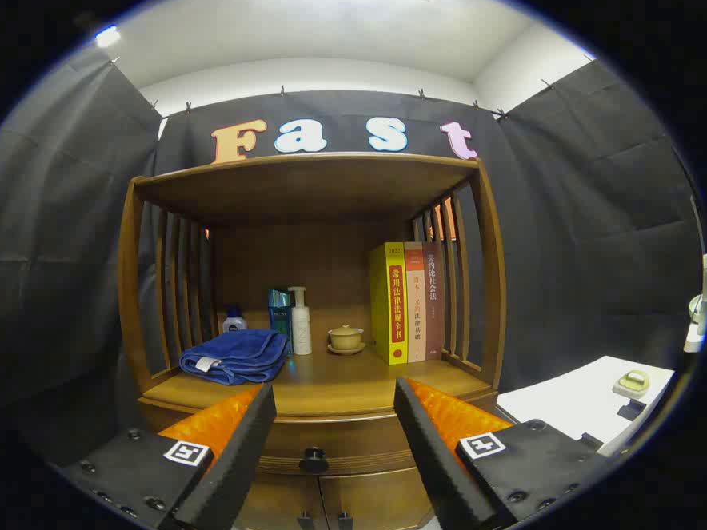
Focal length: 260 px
Input: What's the distance between the white pump bottle at (300,322) and the small bottle at (234,321), in centimetres? A rough figure will do. Answer in JSON.
Output: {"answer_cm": 17}
Input: Estimate the extra distance from the camera to point (338,107) compared with the white pump bottle at (300,322). Measure in centimetres. A rough figure will do. Answer in JSON.
Output: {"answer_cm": 39}
Input: the depth at the folded blue towel at (235,356), in centimetres? A rough figure will do. Answer in JSON.
Output: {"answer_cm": 41}
Input: How far from the camera would you say the drawer at (333,446) is, in centimetres? A rough figure will do. Answer in JSON.
Output: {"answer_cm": 28}
Input: What's the depth to point (401,161), in centimetres? A rough figure will do. Answer in JSON.
Output: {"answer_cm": 39}
Input: Under 40 centimetres from the camera, the saucer at (346,352)? Answer in JSON.
Output: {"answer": false}
Input: Point (329,96) vs the small bottle at (234,321): is the first one farther from the camera? Answer in JSON.
Output: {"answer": true}
Input: Distance between the saucer at (346,352) and the drawer at (333,446) please
Measure in centimetres. A rough figure will do. Answer in JSON.
Output: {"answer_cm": 32}
